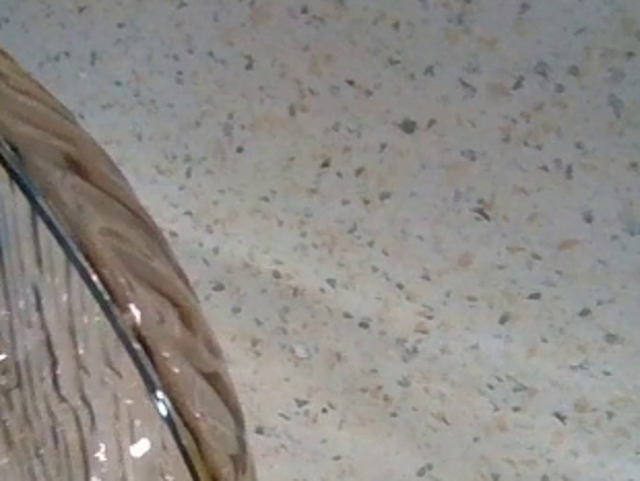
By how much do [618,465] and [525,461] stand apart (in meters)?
0.019

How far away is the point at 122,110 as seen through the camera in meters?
0.225

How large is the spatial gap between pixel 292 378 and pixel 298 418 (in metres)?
0.010

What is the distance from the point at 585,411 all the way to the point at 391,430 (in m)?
0.046

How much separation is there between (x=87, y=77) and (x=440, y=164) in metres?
0.115

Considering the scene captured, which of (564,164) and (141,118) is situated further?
(141,118)

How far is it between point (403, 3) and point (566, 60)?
37mm

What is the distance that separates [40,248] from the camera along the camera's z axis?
0.123 meters

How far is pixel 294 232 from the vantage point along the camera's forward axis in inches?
7.73

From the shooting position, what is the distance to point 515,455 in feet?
0.563

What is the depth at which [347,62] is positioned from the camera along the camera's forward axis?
0.180 m

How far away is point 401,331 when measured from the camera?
0.601ft

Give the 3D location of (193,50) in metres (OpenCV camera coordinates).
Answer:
(-0.033, -0.049, 0.207)

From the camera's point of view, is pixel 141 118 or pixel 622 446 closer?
pixel 622 446

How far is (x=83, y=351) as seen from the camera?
12.3 centimetres

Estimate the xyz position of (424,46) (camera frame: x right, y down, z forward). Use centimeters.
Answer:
(2.1, -4.0, 16.9)

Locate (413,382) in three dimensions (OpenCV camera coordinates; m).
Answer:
(0.021, 0.032, 0.183)

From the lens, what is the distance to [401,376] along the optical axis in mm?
185

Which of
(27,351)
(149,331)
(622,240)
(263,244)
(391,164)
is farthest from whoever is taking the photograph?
(263,244)

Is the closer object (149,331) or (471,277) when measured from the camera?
(149,331)

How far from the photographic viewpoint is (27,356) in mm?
133

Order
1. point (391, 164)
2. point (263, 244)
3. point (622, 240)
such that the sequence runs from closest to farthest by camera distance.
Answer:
point (622, 240) < point (391, 164) < point (263, 244)

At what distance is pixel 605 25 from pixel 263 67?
0.079 meters
